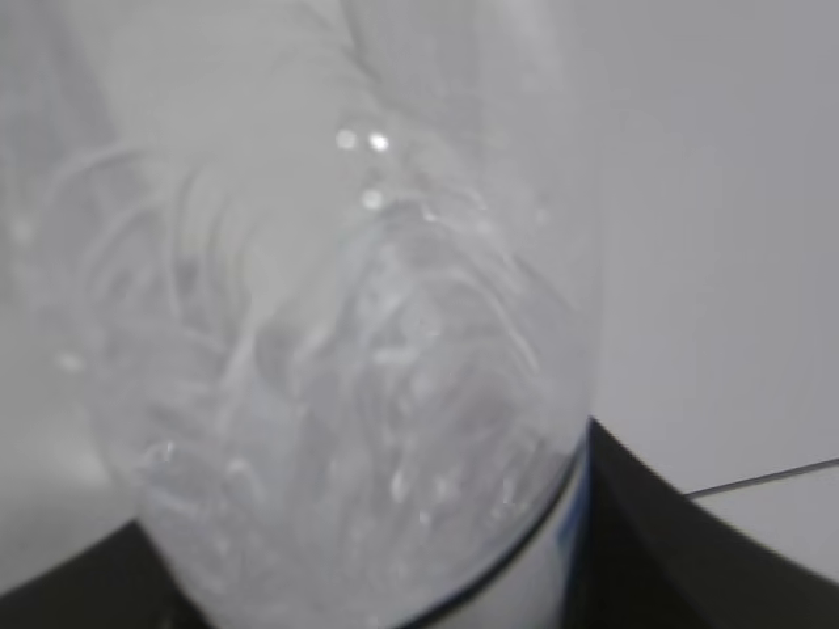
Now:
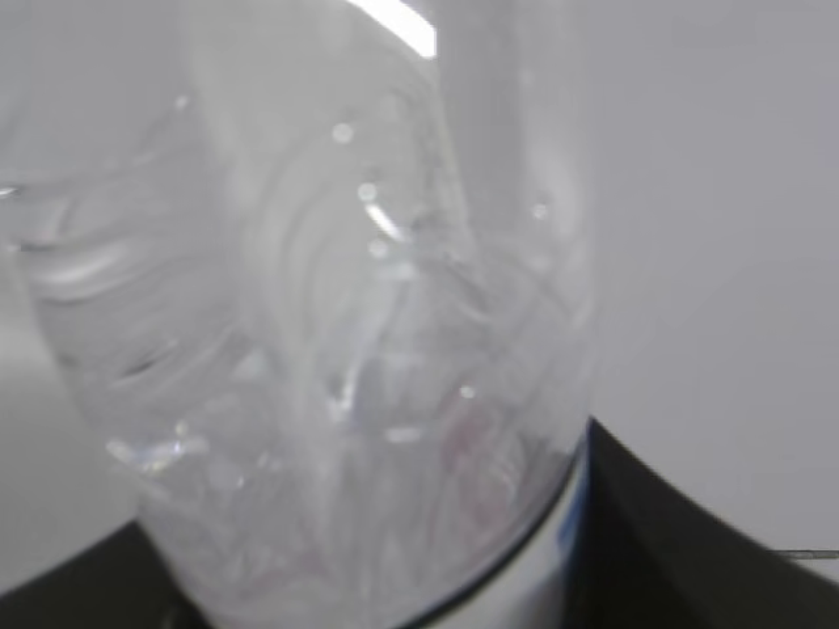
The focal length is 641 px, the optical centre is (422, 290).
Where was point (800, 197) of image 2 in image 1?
out of view
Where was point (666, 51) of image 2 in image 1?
out of view
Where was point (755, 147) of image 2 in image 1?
out of view
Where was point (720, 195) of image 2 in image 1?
out of view
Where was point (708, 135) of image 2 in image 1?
out of view
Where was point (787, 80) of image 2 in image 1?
out of view
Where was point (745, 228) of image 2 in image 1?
out of view
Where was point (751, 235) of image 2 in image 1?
out of view
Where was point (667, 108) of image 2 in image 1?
out of view
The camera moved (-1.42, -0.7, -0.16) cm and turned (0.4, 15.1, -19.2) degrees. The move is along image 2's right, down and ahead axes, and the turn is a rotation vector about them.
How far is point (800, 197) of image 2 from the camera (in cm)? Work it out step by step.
In image 1: out of view, so can't triangulate
Estimated depth ≈ 33.6 cm
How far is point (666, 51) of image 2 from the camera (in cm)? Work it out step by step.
In image 1: out of view, so can't triangulate
Estimated depth ≈ 36.4 cm
